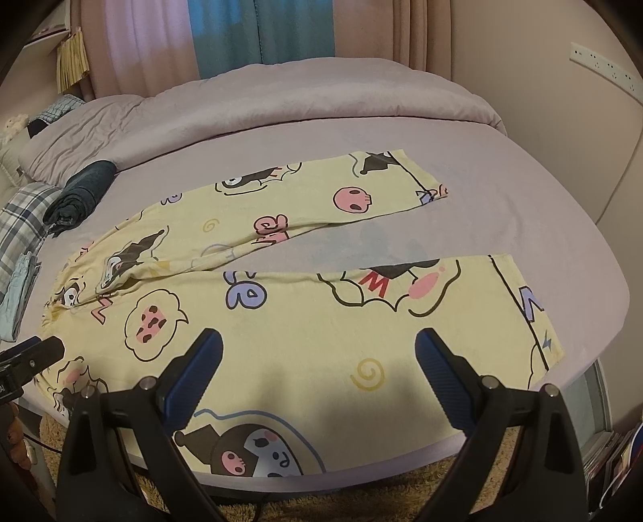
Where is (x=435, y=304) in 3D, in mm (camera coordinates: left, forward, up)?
(-107, 214, -38)

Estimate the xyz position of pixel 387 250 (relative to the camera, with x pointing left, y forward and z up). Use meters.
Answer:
(-0.071, 0.261, 0.014)

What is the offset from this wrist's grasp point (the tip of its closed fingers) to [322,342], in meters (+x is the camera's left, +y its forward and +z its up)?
(0.001, 0.073, -0.031)

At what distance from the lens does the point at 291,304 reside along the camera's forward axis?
0.746 ft

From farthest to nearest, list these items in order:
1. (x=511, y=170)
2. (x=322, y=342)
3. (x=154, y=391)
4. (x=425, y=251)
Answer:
(x=511, y=170) → (x=425, y=251) → (x=322, y=342) → (x=154, y=391)

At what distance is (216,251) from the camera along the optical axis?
0.919 ft

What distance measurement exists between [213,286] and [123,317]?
13.5 centimetres

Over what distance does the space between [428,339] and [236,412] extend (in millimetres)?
160

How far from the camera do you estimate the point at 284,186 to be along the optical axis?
358 millimetres

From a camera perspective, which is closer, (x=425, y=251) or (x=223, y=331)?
(x=223, y=331)

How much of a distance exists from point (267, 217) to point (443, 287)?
0.227 metres

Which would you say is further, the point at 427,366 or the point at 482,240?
the point at 482,240

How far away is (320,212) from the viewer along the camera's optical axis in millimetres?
310

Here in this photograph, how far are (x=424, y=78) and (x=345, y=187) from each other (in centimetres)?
65.3

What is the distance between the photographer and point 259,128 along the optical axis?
0.543 meters

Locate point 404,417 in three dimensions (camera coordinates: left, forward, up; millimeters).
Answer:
(-64, 156, -119)

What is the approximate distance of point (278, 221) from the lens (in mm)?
305

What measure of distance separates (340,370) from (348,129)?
0.493 m

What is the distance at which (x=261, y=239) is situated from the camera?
0.285 m

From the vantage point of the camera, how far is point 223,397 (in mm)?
174

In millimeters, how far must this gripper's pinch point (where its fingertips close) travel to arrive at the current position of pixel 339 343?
79

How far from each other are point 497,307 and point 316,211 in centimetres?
24.2

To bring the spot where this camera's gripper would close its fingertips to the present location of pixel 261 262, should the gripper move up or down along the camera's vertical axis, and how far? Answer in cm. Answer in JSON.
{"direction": "up", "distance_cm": 3.8}

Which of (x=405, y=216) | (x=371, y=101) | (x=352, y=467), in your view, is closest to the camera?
(x=352, y=467)

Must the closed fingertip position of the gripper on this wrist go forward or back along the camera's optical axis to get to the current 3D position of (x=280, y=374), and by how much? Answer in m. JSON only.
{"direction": "forward", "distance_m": 0.057}

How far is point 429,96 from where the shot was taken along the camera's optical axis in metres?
0.502

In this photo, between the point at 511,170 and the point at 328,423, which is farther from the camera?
the point at 511,170
